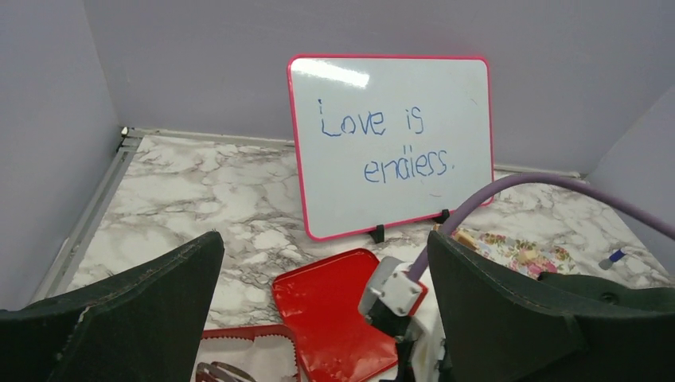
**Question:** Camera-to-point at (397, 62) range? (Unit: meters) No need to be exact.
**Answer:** It's 0.60 meters away.

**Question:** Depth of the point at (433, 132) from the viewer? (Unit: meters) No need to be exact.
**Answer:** It's roughly 0.65 meters from the lens.

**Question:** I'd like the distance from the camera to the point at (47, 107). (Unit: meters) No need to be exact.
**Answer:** Its depth is about 0.49 meters.

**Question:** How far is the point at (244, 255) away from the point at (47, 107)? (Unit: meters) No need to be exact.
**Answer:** They're about 0.35 meters apart.

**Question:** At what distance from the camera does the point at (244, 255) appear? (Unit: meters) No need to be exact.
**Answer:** Looks like 0.55 meters.

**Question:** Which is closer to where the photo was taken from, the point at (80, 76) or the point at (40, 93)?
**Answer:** the point at (40, 93)

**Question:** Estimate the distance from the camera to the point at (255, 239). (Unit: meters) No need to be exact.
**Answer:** Its depth is about 0.57 meters.

